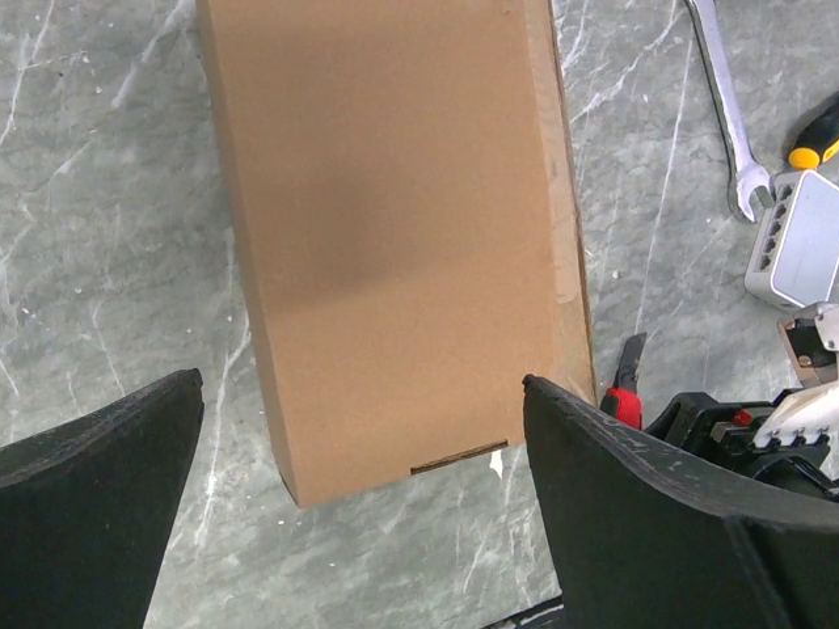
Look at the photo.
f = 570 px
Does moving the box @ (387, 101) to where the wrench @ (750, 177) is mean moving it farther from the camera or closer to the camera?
farther
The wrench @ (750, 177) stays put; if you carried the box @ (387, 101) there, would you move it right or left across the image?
right
